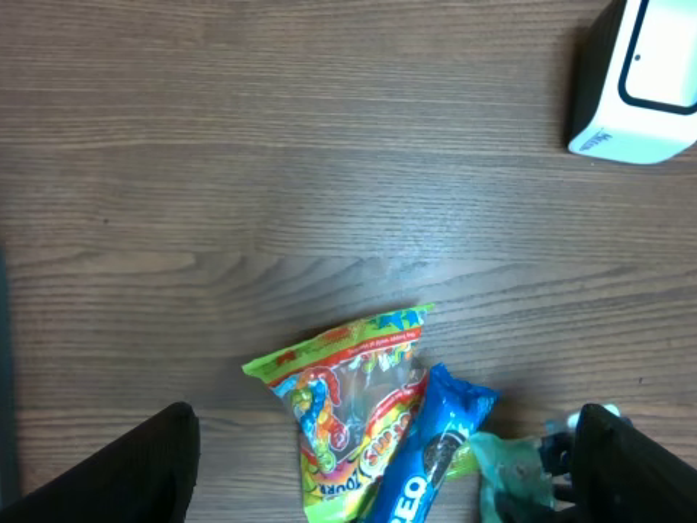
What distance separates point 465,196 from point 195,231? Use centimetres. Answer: About 22.4 cm, straight-line.
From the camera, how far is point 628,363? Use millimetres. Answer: Looks like 395 mm.
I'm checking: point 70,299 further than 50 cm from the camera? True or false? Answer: false
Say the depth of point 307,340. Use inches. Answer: I'd estimate 15.2 in.
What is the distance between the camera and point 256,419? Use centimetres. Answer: Point 256,419 sits about 38.2 cm away.
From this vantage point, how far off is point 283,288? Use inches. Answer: 15.2 in or so.
